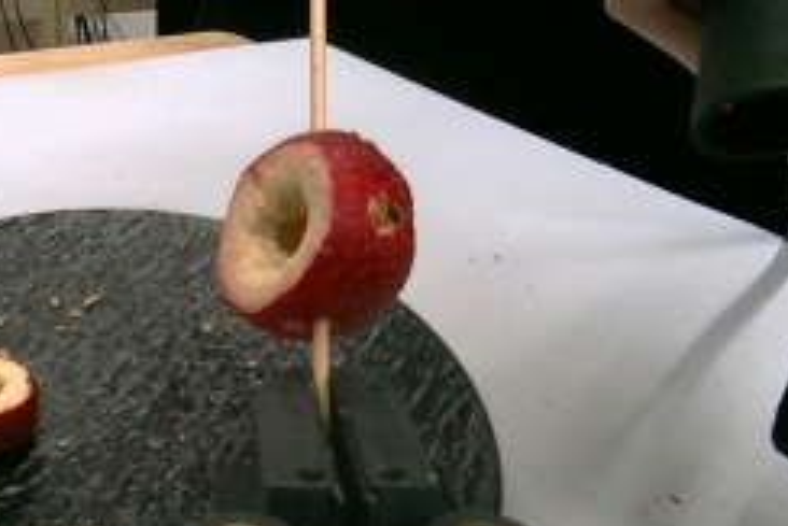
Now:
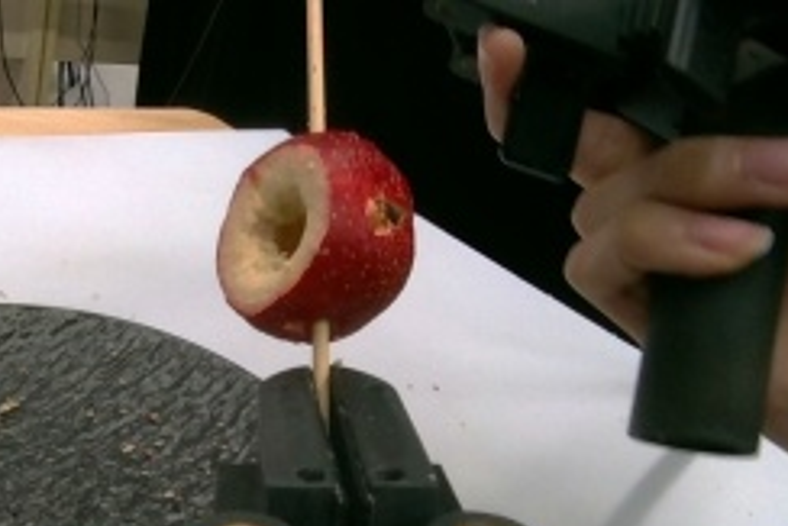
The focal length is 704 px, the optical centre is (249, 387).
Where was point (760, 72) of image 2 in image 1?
out of view
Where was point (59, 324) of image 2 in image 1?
[126, 223]
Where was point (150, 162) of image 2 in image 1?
[185, 81]
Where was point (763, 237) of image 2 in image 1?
out of view
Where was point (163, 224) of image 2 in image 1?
[206, 135]
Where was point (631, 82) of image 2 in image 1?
out of view
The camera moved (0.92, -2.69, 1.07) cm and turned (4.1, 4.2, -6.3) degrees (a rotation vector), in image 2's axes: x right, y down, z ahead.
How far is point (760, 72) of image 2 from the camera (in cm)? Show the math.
In image 1: out of view, so can't triangulate
Depth ≈ 14.7 cm
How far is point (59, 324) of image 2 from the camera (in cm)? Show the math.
In image 1: (126, 223)
Lens distortion: small
Without the rotation = (126, 223) rotated by (-4.1, -4.2, 6.3) degrees = (90, 258)
Shift in y = 258 - 324 = -66 px
Pixels from centre = 258 - 387 = -129 px
Depth = (focal length × move down - pixels from centre × move ahead) / shift = (704 × (-2.69) - (-129) × 1.07) / (-66) = (-1893.76 - (-138.03)) / (-66) = -1755.73 / (-66) = 26.6 cm
